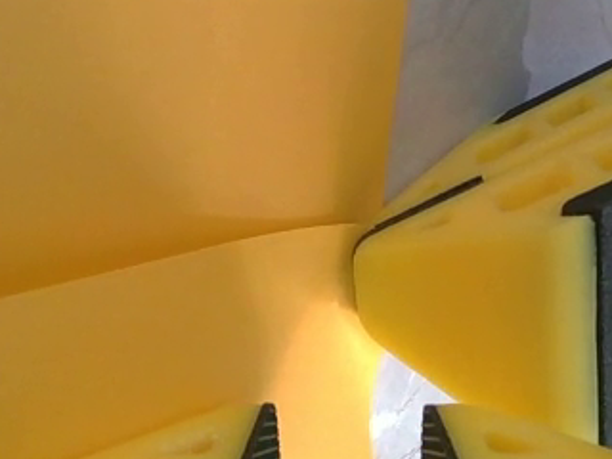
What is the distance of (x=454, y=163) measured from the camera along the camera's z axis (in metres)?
0.122

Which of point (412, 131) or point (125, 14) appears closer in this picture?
point (125, 14)

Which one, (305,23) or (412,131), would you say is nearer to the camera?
(305,23)

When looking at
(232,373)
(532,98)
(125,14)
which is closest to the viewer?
(125,14)

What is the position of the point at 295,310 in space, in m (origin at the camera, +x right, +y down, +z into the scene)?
(-0.001, 0.012, 0.113)

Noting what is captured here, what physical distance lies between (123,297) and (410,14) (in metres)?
0.059

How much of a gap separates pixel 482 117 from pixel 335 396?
5.5 centimetres

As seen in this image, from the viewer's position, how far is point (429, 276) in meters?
0.101

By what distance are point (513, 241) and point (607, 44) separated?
89mm

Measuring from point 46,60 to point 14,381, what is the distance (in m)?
0.035

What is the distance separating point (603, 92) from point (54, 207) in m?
0.083

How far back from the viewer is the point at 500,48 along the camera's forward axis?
0.426 feet

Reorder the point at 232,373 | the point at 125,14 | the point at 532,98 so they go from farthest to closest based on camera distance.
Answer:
the point at 532,98 → the point at 232,373 → the point at 125,14

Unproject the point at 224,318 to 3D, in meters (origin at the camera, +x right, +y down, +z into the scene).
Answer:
(-0.011, 0.012, 0.104)

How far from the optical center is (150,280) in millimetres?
94

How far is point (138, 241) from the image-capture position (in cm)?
9.1

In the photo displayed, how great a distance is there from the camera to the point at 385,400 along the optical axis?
0.443 feet

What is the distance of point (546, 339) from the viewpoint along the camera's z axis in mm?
89

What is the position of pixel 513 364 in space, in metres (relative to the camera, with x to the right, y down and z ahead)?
(0.026, 0.017, 0.094)

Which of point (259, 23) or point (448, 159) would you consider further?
point (448, 159)

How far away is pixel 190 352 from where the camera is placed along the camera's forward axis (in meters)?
0.101

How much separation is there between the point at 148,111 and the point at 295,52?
0.023m

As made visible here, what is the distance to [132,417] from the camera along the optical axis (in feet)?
0.322
